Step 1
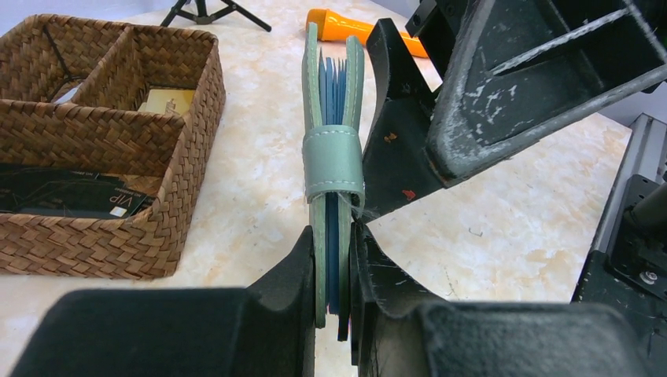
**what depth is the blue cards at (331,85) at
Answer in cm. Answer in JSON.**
{"estimate_cm": 11.6}

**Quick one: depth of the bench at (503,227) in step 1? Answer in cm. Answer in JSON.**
{"estimate_cm": 36.8}

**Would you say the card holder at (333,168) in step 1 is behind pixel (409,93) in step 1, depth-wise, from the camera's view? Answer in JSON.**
{"estimate": false}

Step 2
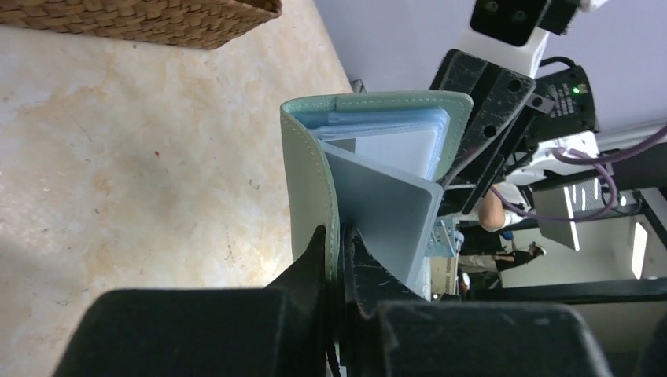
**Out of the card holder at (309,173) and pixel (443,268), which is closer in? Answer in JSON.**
{"estimate": "card holder at (309,173)"}

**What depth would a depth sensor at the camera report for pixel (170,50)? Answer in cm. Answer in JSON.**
{"estimate_cm": 28.4}

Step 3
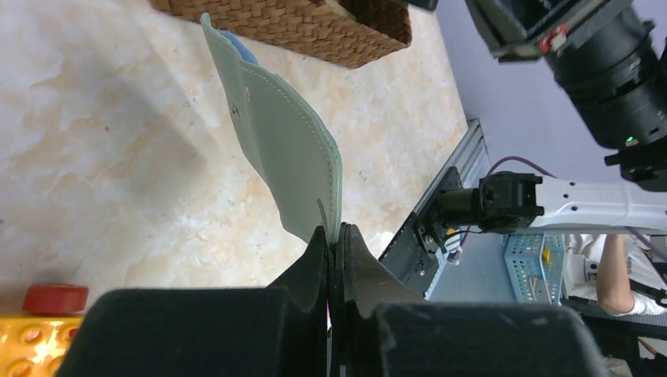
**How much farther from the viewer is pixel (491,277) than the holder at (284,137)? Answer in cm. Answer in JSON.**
{"estimate_cm": 62.3}

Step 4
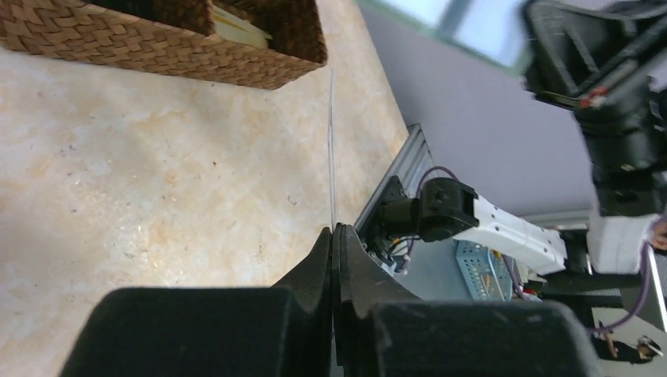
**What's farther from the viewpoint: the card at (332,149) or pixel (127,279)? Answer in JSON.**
{"estimate": "card at (332,149)"}

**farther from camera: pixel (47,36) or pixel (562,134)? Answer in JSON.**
{"estimate": "pixel (562,134)"}

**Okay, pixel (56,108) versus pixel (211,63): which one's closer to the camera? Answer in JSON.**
{"estimate": "pixel (56,108)"}

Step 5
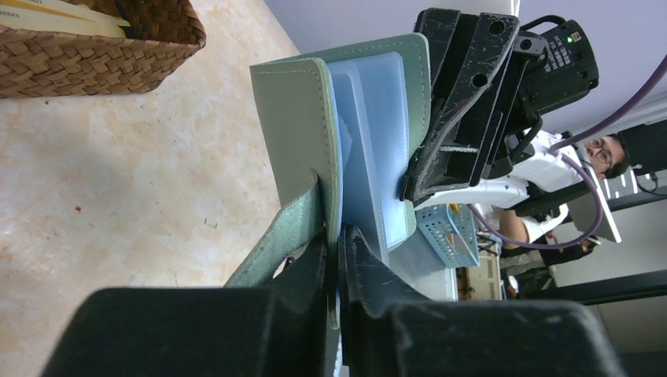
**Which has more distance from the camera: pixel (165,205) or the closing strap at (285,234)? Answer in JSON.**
{"estimate": "pixel (165,205)"}

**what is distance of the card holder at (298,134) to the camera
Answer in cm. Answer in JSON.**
{"estimate_cm": 13.0}

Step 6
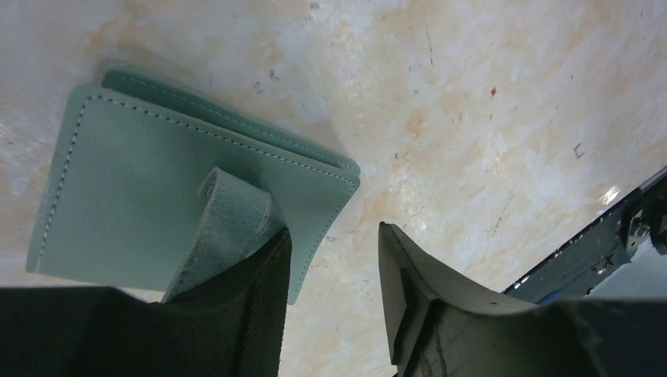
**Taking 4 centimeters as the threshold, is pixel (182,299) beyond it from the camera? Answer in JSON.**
{"estimate": true}

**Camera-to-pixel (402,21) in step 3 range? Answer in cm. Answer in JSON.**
{"estimate_cm": 39.7}

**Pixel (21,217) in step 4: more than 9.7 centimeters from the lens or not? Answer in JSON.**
{"estimate": true}

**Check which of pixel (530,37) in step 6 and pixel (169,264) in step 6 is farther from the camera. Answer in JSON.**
{"estimate": "pixel (530,37) in step 6"}

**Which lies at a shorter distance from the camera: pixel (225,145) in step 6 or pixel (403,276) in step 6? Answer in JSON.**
{"estimate": "pixel (403,276) in step 6"}

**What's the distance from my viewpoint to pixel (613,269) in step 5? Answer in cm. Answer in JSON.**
{"estimate_cm": 367.3}

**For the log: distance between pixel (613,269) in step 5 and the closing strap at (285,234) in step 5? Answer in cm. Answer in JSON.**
{"estimate_cm": 474.7}

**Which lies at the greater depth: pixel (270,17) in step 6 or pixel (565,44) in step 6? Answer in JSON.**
{"estimate": "pixel (565,44) in step 6"}

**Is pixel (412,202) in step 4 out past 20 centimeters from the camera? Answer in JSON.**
{"estimate": true}

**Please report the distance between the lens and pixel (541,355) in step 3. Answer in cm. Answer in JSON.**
{"estimate_cm": 3.1}

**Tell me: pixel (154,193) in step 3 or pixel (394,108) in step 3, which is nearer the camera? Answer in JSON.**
{"estimate": "pixel (154,193) in step 3"}

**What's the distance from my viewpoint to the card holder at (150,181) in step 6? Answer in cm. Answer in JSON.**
{"estimate_cm": 11.7}

